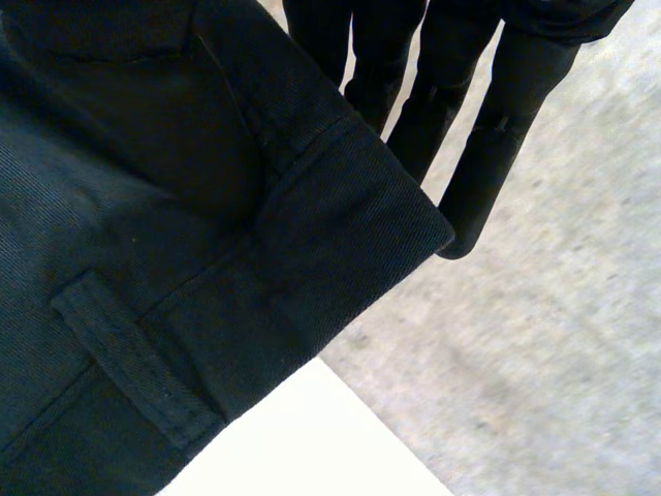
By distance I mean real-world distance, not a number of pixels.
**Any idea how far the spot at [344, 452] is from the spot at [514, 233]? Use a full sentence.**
The Euclidean distance from the spot at [344, 452] to the spot at [514, 233] measures 35.8 centimeters.

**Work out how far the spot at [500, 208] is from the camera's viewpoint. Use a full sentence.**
The spot at [500, 208] has a depth from the camera of 54.5 centimeters.

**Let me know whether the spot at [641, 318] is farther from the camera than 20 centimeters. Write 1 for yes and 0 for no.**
1

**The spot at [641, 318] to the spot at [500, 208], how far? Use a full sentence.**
distance from the spot at [641, 318] to the spot at [500, 208] is roughly 20.7 centimeters

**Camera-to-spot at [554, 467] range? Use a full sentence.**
The distance from the camera to the spot at [554, 467] is 52.1 centimeters.

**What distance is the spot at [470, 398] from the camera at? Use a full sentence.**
The camera sees the spot at [470, 398] at a depth of 56.1 centimeters.

